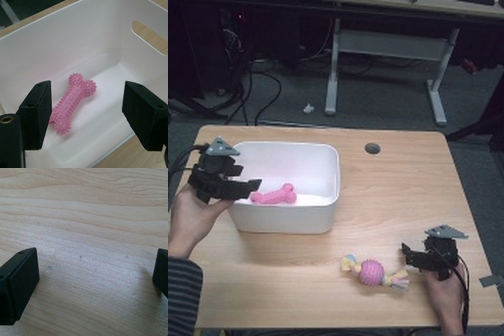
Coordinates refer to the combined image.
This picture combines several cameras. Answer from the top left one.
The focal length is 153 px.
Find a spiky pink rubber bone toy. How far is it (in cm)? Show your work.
Pixel: (73, 102)
Edge pixels: (57, 132), (85, 80)
Size in the image = √((85 - 57)² + (132 - 80)²) = 59 px
True size ≈ 10.8 cm
Depth = focal length · true size / size in the image = 153 · 10.8 / 59 = 28.0 cm
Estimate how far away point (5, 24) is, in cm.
138.4
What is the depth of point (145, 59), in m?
0.283
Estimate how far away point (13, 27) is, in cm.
41.5
